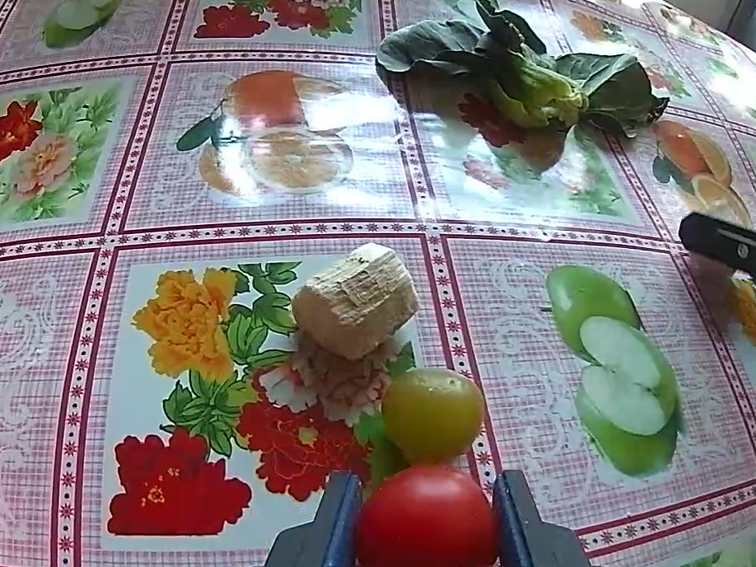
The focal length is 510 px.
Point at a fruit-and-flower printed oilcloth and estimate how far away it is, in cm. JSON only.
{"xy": [287, 62], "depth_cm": 22.2}
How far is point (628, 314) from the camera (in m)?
0.193
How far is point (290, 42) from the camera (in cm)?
22.7
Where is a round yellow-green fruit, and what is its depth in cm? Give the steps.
Location: (432, 414)
Edges: (383, 418), (484, 413)
Apparent span = sqrt((484 - 383)^2 + (418 - 413)^2) = 101 px
Real span ≈ 2.7 cm
Distance from the camera = focal length * real span / apparent span = 510 * 2.7 / 101 = 13.6 cm
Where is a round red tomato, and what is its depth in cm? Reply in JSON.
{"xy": [428, 533], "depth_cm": 10.1}
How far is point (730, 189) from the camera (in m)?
0.272
